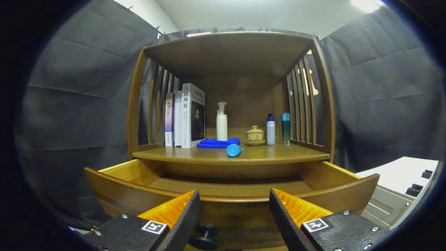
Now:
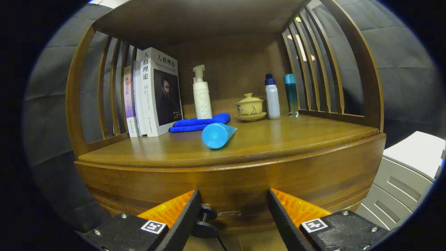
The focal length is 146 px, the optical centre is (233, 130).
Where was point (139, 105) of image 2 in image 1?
[177, 125]
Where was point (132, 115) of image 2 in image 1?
[170, 130]
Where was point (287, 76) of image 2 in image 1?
[283, 115]
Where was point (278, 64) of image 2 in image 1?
[280, 102]
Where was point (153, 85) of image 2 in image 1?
[190, 113]
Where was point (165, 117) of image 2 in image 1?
[195, 136]
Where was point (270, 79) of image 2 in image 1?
[270, 117]
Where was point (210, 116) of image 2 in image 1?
[226, 139]
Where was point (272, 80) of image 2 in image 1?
[272, 117]
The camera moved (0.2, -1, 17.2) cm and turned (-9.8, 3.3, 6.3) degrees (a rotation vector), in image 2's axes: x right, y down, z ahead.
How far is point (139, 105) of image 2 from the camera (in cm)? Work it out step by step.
In image 1: (177, 125)
Lens distortion: too large to triangulate
Depth by eye ≈ 31.3 cm
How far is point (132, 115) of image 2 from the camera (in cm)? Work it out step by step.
In image 1: (170, 130)
Lens distortion: too large to triangulate
Depth by eye ≈ 32.5 cm
